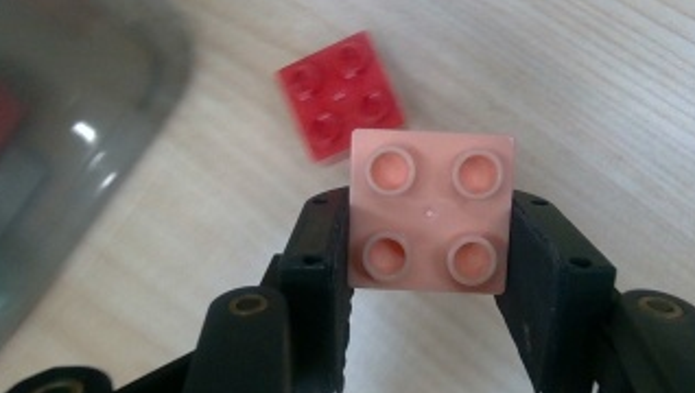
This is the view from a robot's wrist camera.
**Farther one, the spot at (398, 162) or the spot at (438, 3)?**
spot at (438, 3)

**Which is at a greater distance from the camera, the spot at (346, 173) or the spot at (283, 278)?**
spot at (346, 173)

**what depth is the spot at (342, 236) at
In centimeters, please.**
9.0

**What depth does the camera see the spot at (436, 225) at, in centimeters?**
10.1

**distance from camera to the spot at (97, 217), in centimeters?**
18.1

